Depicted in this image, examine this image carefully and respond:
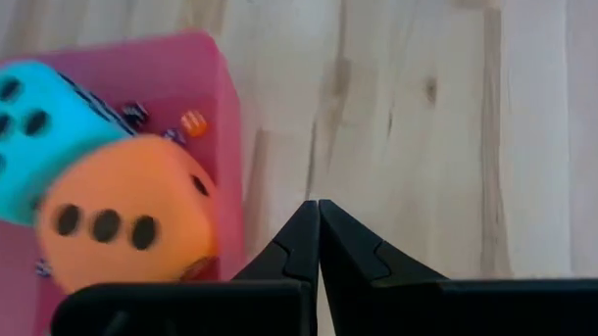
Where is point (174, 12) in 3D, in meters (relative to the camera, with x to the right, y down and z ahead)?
(-0.109, -0.137, 0.275)

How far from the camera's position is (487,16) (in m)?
0.244

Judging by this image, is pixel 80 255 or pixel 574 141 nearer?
pixel 80 255

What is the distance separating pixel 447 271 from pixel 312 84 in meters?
0.165

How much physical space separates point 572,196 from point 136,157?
10.91 inches

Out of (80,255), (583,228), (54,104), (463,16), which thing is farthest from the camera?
(463,16)

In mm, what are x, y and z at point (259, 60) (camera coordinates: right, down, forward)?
(-32, -88, 258)

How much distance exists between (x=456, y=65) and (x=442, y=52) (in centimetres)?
1.4

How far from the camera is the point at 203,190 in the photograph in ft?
0.604

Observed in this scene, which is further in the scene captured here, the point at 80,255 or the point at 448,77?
the point at 448,77

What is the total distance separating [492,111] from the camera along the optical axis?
23.1cm

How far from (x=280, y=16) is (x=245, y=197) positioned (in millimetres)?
152

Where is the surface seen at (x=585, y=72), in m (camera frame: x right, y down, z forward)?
(0.204, -0.068, 0.229)

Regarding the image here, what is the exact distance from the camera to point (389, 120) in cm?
23.8

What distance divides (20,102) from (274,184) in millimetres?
163

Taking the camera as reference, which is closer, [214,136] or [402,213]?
[402,213]

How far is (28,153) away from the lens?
17.3cm

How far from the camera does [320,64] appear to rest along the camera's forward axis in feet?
0.826

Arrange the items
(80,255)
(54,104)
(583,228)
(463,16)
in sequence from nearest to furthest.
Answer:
(80,255) → (54,104) → (583,228) → (463,16)

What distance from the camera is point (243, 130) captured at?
249 mm

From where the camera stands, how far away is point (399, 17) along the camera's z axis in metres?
0.251

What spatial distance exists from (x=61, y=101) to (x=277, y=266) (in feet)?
0.624

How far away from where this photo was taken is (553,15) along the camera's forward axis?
23.9 centimetres
